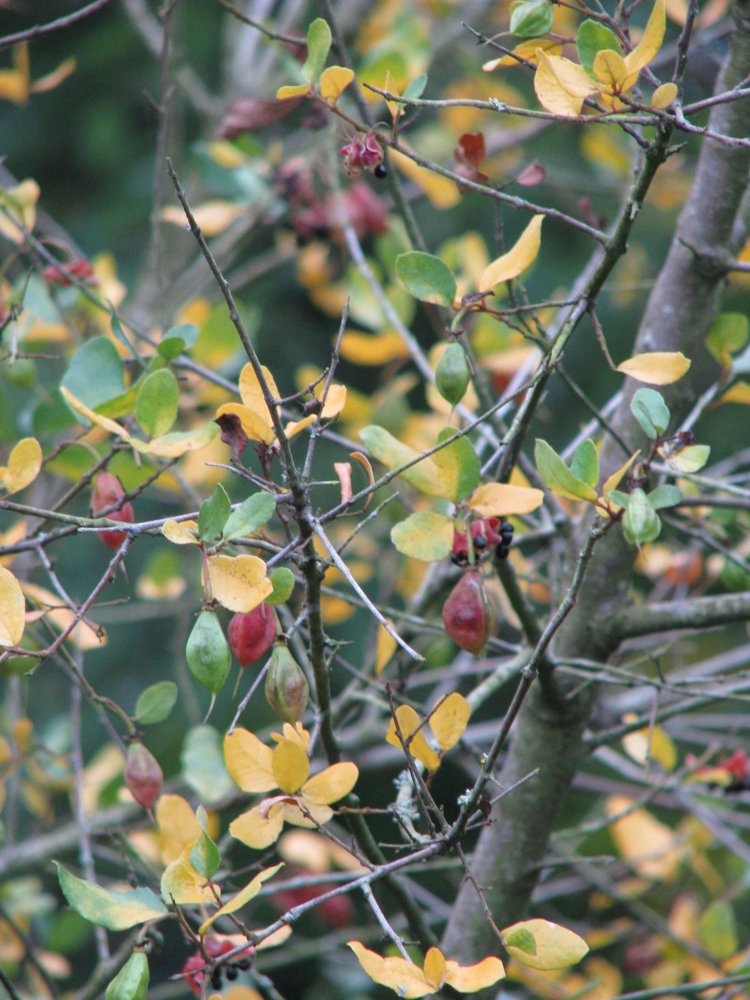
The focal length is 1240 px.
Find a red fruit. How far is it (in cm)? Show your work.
Position in the image: (469, 613)
Edge pixels: (467, 570), (470, 652)
Size in the image = sqrt((470 - 467)^2 + (652 - 570)^2) = 82 px
Real size: about 2.1 cm
Distance from the camera = focal length * real size / size in the image = 1240 * 2.1 / 82 = 31.8 cm
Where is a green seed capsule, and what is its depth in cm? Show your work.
Position in the image: (208, 652)
Edge pixels: (203, 611), (214, 694)
Size in the image = sqrt((214 - 203)^2 + (694 - 611)^2) = 84 px
Real size: about 1.8 cm
Distance from the camera = focal length * real size / size in the image = 1240 * 1.8 / 84 = 26.6 cm
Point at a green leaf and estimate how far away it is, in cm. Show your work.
Position in the image: (109, 902)
Edge pixels: (60, 887), (162, 916)
Size in the image = sqrt((162 - 60)^2 + (916 - 887)^2) = 106 px
Real size: about 2.5 cm
Distance from the camera = focal length * real size / size in the image = 1240 * 2.5 / 106 = 29.2 cm
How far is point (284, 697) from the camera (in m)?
0.289
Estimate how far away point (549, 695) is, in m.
0.378
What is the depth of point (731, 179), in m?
0.384
